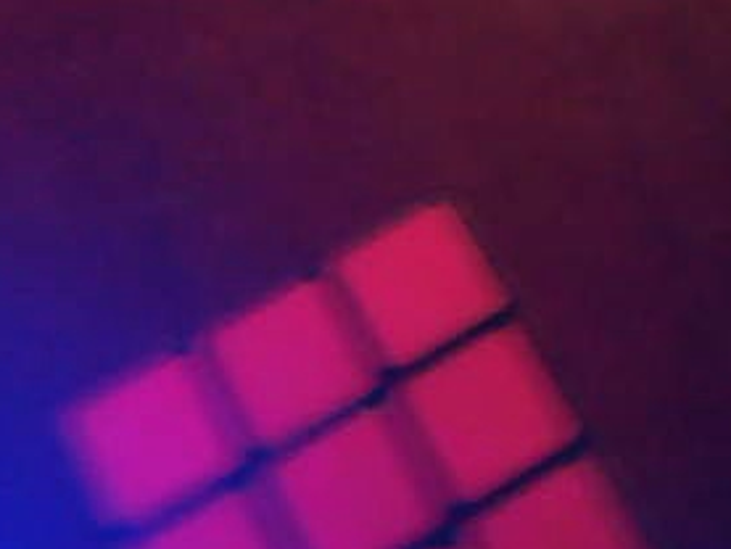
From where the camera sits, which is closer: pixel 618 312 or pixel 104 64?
pixel 618 312

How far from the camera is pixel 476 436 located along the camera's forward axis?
0.156 meters

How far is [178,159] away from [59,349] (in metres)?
0.041

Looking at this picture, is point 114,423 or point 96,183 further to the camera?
point 96,183

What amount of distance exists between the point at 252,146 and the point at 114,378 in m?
0.049

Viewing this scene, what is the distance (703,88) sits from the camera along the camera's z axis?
21.9 cm

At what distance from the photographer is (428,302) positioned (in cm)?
16.1

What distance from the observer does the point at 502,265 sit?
221mm

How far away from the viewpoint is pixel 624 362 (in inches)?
8.41

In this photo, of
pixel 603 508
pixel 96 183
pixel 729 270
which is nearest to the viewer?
pixel 603 508

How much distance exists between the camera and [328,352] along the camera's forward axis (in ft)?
0.532

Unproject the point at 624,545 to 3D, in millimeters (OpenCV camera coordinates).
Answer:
(32, 34, 152)

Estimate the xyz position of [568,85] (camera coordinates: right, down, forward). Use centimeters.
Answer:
(3.8, -3.6, 22.4)

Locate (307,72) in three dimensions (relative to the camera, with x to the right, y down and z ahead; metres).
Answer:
(-0.011, -0.039, 0.235)

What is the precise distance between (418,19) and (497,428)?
0.340 ft

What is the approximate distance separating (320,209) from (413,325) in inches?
2.87

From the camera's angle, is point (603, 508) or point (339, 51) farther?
point (339, 51)

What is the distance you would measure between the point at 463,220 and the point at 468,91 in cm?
2.5

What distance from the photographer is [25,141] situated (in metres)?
0.244

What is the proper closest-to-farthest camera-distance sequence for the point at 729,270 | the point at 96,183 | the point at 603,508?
the point at 603,508 < the point at 729,270 < the point at 96,183

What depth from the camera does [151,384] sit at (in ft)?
0.544

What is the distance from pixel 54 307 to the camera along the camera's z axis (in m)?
0.236

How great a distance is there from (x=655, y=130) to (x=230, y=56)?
84mm
